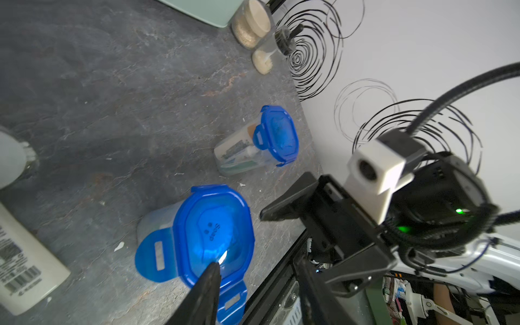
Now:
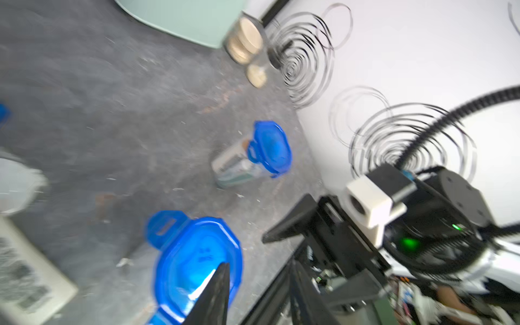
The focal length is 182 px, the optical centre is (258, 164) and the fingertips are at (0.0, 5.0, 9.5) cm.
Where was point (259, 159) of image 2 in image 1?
[266, 145]
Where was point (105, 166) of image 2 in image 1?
[102, 145]
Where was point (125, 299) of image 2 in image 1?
[121, 285]
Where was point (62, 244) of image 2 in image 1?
[54, 224]
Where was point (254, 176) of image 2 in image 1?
[259, 164]
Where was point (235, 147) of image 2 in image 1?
[240, 133]
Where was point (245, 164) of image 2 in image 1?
[250, 151]
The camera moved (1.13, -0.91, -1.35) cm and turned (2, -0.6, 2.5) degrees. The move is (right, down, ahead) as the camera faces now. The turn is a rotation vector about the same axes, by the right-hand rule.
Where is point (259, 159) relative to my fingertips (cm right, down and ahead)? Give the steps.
Same point in image 1: (266, 145)
Lens distortion: small
With the camera's turn undone = (266, 145) rotated by (-2, 0.6, -2.5) degrees = (267, 151)
Shift in x = 267 - 259 = 8 px, too small to triangulate
Depth ≈ 26.5 cm
Right of the camera = (x - centre x) · depth / focal length = (259 - 258) · 26.5 / 182 = 0.1 cm
Down from the camera = (y - centre y) · depth / focal length = (159 - 164) · 26.5 / 182 = -0.7 cm
From the fingertips = (right, down, depth) - fingertips = (0.1, -0.7, 26.5) - (0.0, 5.0, 9.5) = (0.1, -5.7, 17.0) cm
Between the fingers? no
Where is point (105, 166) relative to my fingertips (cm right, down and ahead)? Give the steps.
Same point in image 1: (102, 145)
Lens distortion: small
With the camera's turn undone = (102, 145) rotated by (-2, 0.6, -2.5) degrees = (105, 158)
Shift in y = 158 - 166 = -8 px, too small to triangulate
Depth ≈ 25.1 cm
Right of the camera = (x - centre x) · depth / focal length = (105 - 258) · 25.1 / 182 = -21.1 cm
Down from the camera = (y - centre y) · depth / focal length = (166 - 164) · 25.1 / 182 = 0.3 cm
From the fingertips = (right, down, depth) - fingertips = (-21.1, 0.3, 25.1) - (0.0, 5.0, 9.5) = (-21.1, -4.7, 15.6) cm
Between the fingers? no
